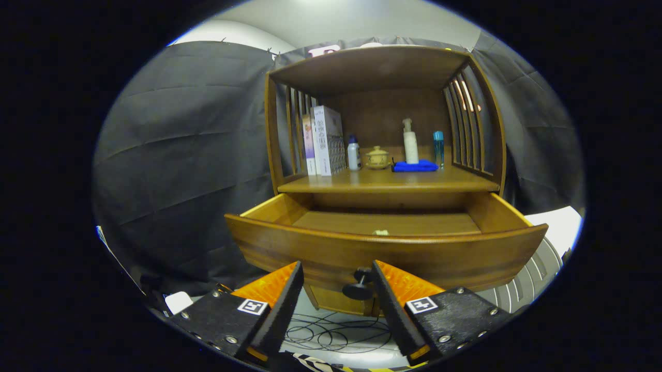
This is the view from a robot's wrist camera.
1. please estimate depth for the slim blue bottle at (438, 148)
47 centimetres
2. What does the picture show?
A two-fingered gripper is in front of a wooden cabinet with bottles, a small pot, a cloth and upright boxes or books on its shelf, with dark curtains around it.
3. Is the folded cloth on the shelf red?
No, the cloth on the shelf is blue.
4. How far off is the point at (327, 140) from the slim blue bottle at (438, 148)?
36 centimetres
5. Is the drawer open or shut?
The drawer is pulled open.
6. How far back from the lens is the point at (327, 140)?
47 centimetres
